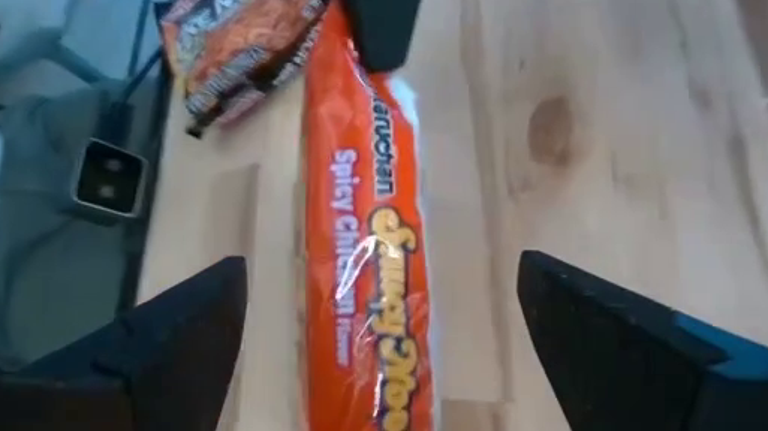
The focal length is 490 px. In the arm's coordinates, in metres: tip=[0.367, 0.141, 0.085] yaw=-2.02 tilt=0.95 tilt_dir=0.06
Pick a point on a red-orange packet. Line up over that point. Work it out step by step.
Red-orange packet: pixel (370, 395)
Spot straight below the gripper: (388, 274)
Gap right in the image ≈ -0.007 m
Gap up in the image ≈ -0.025 m
Image right, in the arm's axes = (cos(yaw), sin(yaw)) = (cos(-2.02), sin(-2.02)) = (-0.434, -0.901)
Image up, in the arm's axes = (-sin(yaw), cos(yaw)) = (0.901, -0.434)
Move = gap right × image right + gap up × image up = -0.007 × (-0.434, -0.901) + (-0.025) × (0.901, -0.434) = (-0.019, 0.017) m
Target = tip + move = (0.367, 0.141) + (-0.019, 0.017) = (0.348, 0.158) m
Distance to move = √((-0.019)² + 0.017²) = 0.025 m
Lined up before the move (within 0.02 m)? 0.025 ≥ 0.02, so no
